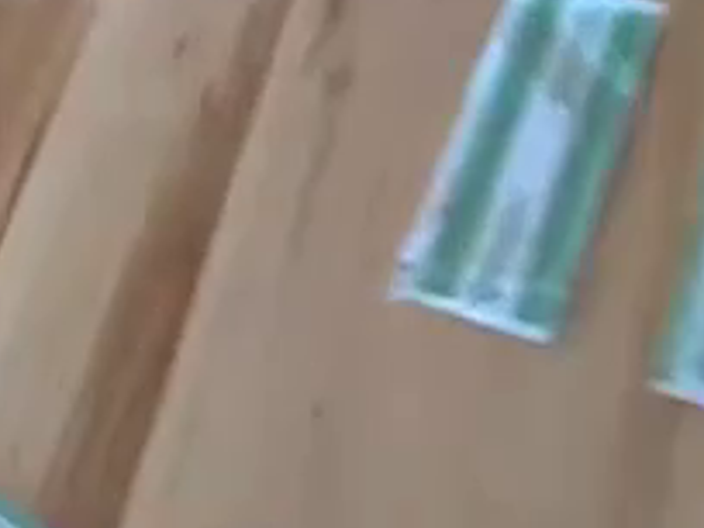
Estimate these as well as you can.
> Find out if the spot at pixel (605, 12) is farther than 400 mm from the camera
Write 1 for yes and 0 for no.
0
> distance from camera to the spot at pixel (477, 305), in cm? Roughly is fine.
23
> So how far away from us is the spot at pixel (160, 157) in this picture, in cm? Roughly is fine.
25
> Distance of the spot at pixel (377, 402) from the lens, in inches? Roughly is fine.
9
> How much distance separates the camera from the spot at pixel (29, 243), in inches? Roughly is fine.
9
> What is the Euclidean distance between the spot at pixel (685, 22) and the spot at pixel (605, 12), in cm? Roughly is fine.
2
